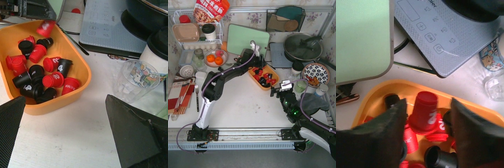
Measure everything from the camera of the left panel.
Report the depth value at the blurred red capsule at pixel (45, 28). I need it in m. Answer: 0.302 m.
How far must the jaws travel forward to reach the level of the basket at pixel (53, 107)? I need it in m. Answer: 0.053 m.
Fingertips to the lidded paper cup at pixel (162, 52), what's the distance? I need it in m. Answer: 0.224 m.
